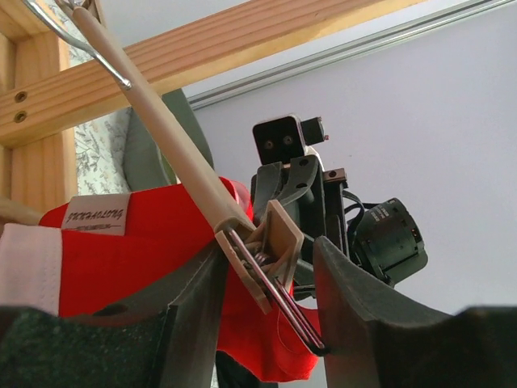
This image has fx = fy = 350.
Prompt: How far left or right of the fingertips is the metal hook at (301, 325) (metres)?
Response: right 0.011 metres

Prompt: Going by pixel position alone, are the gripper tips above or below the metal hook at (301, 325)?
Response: above

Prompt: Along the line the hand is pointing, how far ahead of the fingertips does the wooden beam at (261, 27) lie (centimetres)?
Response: 17.9 centimetres

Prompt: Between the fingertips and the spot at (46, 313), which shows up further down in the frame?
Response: the spot at (46, 313)

